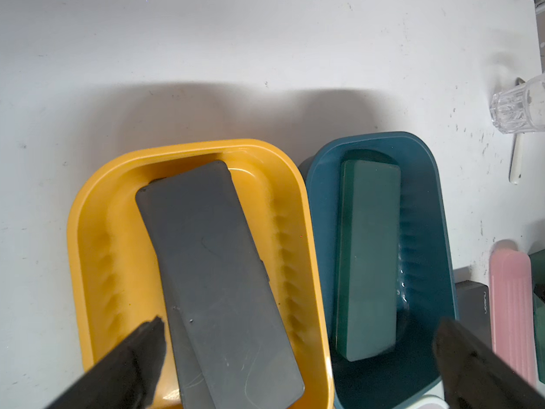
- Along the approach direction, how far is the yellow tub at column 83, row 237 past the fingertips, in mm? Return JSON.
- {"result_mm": 86}
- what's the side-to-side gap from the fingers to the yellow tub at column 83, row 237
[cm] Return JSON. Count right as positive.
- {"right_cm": -13.9}
